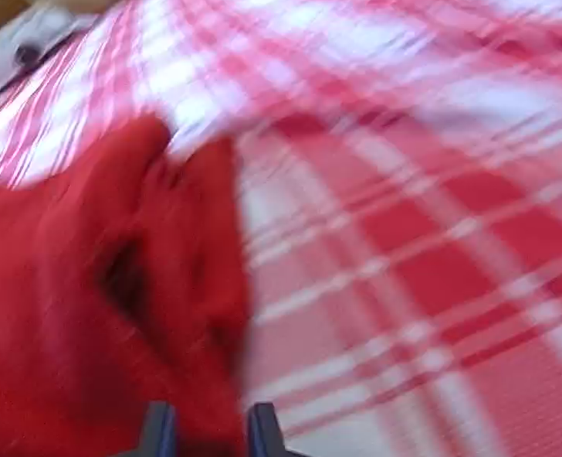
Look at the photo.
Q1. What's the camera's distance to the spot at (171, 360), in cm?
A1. 15.8 centimetres

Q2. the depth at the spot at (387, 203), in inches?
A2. 8.3 inches

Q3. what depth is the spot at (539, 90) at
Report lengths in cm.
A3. 24.2 centimetres

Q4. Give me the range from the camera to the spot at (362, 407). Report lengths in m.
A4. 0.139 metres

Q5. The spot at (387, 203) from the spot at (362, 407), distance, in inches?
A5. 4.0 inches

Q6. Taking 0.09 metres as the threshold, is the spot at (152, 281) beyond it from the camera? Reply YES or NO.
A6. YES

